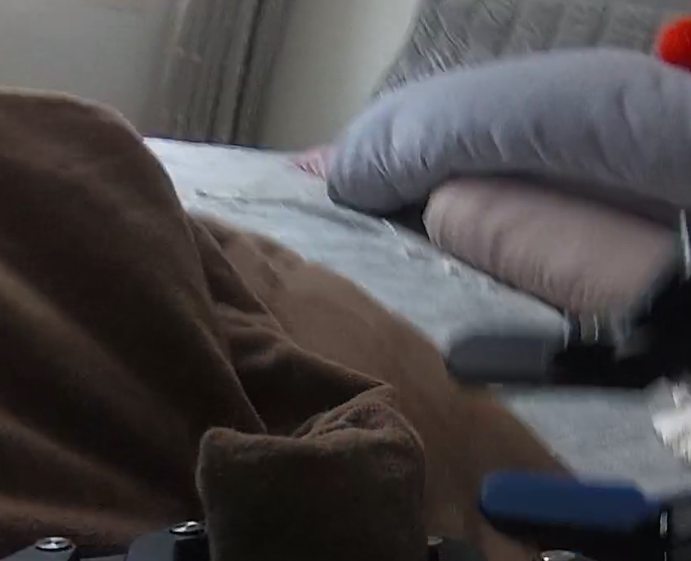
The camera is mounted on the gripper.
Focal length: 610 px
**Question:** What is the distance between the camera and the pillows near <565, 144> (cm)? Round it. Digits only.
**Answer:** 62

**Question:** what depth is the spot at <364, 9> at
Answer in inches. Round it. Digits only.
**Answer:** 78

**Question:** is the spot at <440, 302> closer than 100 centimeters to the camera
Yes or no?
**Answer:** Yes.

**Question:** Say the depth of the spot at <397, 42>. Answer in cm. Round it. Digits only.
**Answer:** 186

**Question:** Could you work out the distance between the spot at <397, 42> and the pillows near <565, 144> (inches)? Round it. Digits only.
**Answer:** 54

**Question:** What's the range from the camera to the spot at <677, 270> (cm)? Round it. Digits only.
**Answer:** 12

